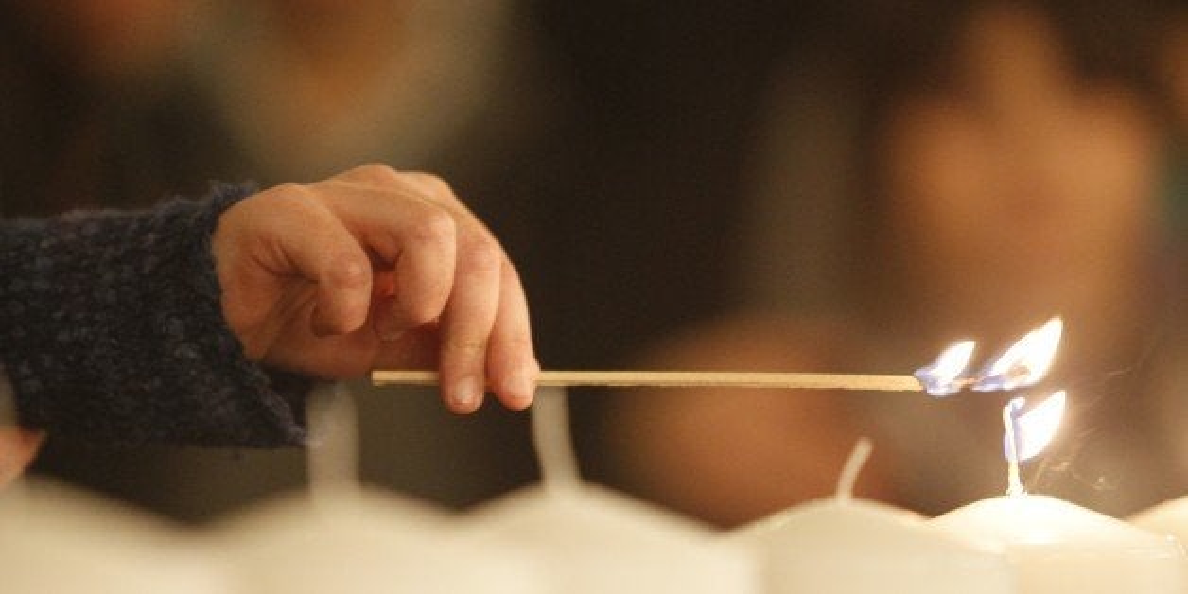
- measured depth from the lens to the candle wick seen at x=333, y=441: 72 cm
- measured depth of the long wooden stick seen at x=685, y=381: 56 cm
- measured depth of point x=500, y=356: 70 cm
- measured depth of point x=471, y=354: 69 cm
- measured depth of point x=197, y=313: 72 cm
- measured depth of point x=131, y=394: 71 cm
